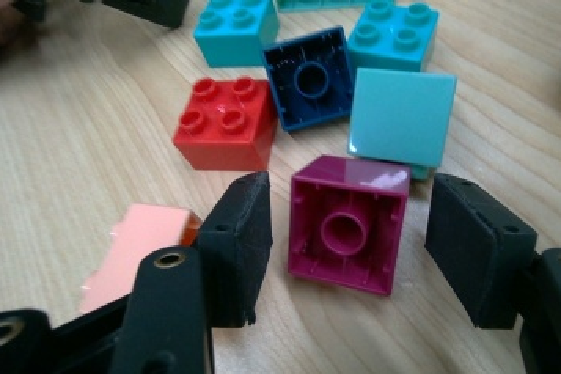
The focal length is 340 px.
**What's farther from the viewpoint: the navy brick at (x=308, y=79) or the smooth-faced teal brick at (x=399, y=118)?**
The navy brick.

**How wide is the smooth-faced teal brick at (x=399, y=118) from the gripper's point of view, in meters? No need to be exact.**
0.03 m.

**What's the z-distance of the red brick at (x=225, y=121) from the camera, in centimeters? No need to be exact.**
12 cm.

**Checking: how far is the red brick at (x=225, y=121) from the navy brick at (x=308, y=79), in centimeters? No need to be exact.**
4 cm.

